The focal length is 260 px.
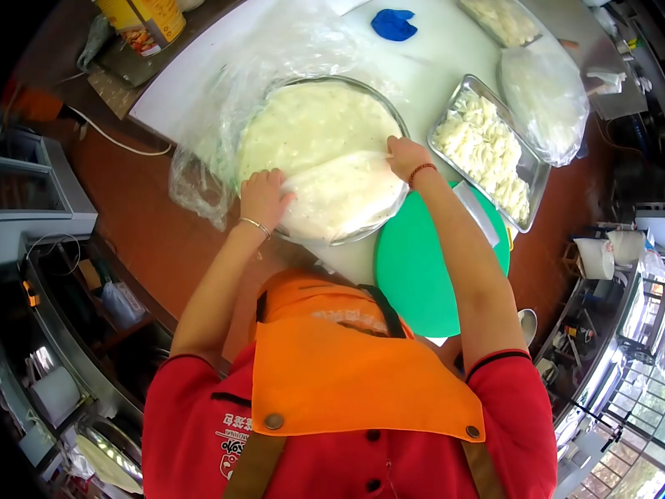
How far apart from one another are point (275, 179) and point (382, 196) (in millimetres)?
241

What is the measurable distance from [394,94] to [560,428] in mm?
1915

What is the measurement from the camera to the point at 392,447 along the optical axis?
6.21 inches

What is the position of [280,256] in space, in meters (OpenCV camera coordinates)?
(-0.298, 0.042, 1.442)

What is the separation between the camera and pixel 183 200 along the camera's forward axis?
46.3 cm

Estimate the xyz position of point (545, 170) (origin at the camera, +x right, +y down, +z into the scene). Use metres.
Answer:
(0.723, -0.278, 0.620)

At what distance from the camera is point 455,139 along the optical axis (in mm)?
560

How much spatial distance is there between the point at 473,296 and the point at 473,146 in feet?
1.647

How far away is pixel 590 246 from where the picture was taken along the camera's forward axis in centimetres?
138.6

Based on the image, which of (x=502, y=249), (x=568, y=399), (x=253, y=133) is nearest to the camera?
(x=253, y=133)

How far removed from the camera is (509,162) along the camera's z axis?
0.609 metres

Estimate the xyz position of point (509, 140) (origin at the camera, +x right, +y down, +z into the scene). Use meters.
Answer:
(0.548, -0.350, 0.609)

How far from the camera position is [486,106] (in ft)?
1.943

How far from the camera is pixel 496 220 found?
59.3cm

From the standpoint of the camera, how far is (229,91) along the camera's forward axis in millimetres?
420

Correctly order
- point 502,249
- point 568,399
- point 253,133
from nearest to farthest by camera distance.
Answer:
1. point 253,133
2. point 502,249
3. point 568,399

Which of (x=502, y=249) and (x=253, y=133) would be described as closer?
(x=253, y=133)

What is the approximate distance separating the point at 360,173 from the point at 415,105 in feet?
0.889

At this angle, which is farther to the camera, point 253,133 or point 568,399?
point 568,399

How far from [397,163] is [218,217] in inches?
15.31

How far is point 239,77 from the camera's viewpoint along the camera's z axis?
0.413 metres

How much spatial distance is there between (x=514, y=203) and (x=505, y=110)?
330mm
